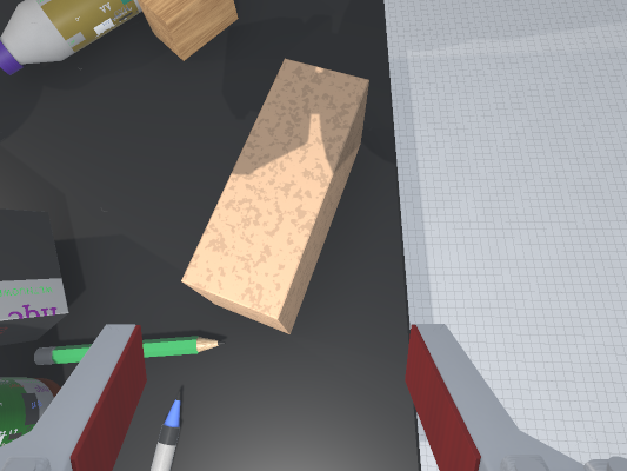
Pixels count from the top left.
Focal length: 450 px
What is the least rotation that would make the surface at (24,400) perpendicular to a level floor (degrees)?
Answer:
0
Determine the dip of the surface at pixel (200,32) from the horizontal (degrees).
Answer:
90
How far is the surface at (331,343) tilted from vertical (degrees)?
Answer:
90
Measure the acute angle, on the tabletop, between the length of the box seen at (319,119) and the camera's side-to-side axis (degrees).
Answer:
70
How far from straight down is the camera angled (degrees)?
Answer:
17
